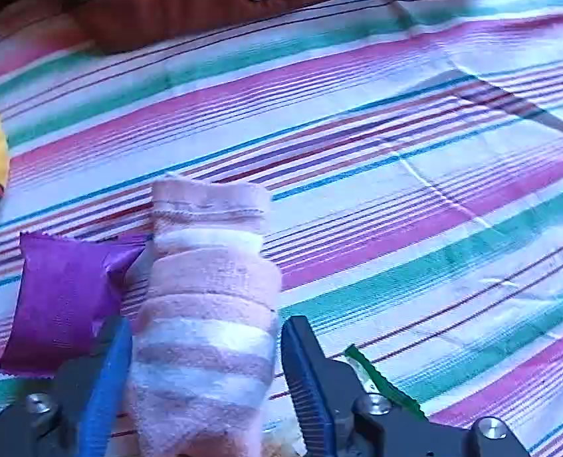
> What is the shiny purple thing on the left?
It is a small purple packet or wrapper.
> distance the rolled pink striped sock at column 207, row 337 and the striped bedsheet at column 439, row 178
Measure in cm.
13
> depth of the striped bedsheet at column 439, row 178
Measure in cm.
18
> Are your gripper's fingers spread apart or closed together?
They are spread apart, one on each side of the pink and white striped fabric item.
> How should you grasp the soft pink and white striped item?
Close your fingers gently on both sides of it and lift it straight up, without pinching the sheet underneath.
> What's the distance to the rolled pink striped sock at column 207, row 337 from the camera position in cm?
11
